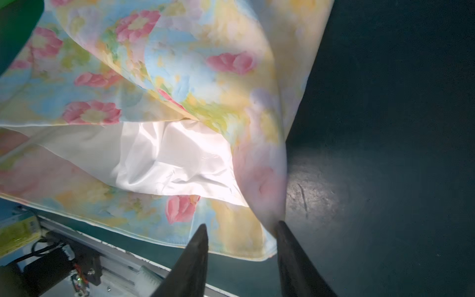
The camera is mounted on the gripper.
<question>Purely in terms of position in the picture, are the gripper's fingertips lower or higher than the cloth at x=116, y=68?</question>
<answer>lower</answer>
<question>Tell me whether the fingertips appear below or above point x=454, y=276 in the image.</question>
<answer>above</answer>
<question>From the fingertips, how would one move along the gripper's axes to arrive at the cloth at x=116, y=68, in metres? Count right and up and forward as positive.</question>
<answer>(-0.113, 0.076, 0.102)</answer>
